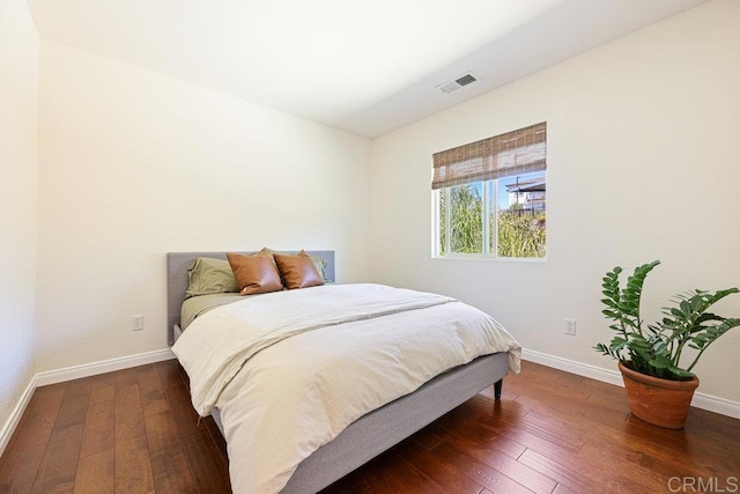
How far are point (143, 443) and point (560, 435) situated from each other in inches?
85.7

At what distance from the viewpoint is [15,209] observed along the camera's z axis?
174cm

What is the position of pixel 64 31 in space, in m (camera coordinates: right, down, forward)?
(-2.17, -1.52, 2.12)

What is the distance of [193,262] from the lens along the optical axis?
8.93 ft

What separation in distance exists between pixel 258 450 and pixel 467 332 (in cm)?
121

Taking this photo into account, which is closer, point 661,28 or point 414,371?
point 414,371

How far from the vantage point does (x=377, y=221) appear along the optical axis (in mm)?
4203

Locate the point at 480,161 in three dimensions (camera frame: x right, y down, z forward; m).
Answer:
(1.12, -0.86, 3.03)

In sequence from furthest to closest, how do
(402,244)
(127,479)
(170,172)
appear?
1. (402,244)
2. (170,172)
3. (127,479)

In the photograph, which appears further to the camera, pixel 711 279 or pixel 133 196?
pixel 133 196

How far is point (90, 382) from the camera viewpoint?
7.23 feet

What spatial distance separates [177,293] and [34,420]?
1112mm

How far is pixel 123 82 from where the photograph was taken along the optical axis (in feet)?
8.12

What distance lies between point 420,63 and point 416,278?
88.1 inches

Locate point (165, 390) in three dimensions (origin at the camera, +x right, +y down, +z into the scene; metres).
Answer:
(-1.43, 1.00, 2.10)

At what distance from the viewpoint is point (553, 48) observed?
7.57 feet

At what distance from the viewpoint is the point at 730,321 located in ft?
5.03

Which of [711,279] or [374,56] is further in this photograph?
[374,56]

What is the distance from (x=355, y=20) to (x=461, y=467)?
2692 mm

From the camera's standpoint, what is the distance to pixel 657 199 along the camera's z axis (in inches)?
81.0

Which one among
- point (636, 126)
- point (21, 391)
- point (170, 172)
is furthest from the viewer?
point (170, 172)

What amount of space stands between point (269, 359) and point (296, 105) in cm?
291

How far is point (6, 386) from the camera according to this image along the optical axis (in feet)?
5.13
